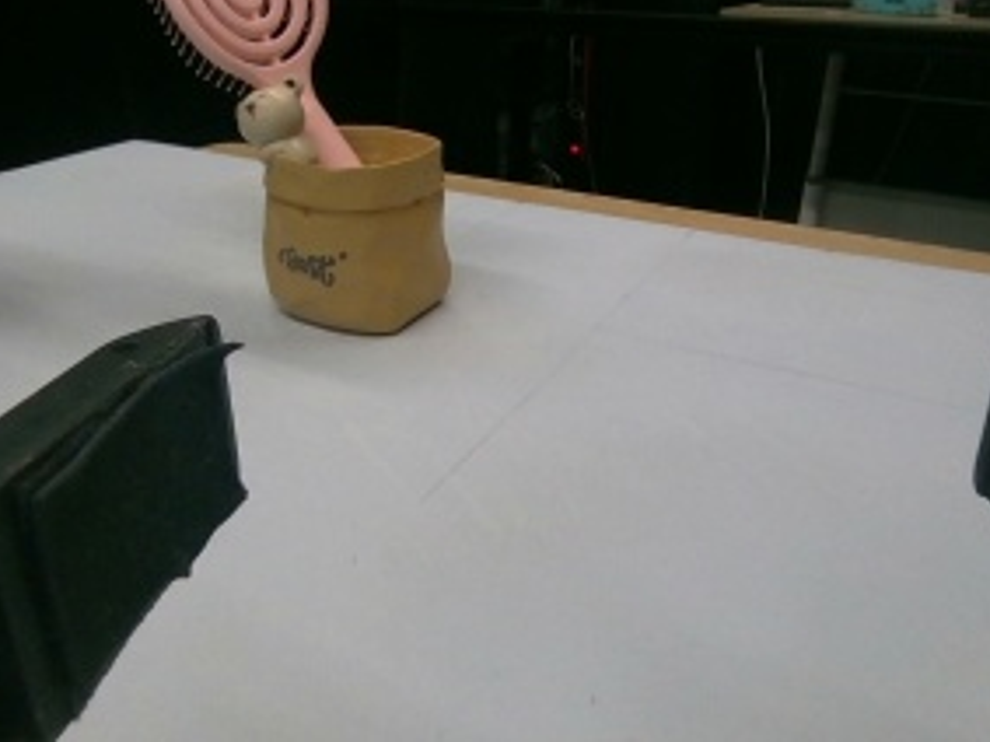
**Let me know whether the small tan pouch-shaped holder at 355,218 exceeds 3 cm in width. Return JSON.**
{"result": true}

**Say the depth of the small tan pouch-shaped holder at 355,218. I need it in cm. Return JSON.**
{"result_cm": 31.1}

